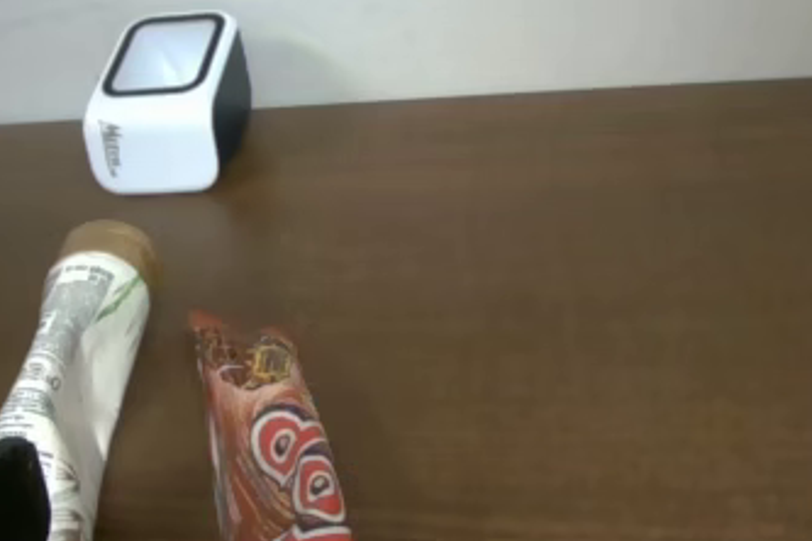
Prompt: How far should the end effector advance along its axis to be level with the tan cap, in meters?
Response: ~0.272 m

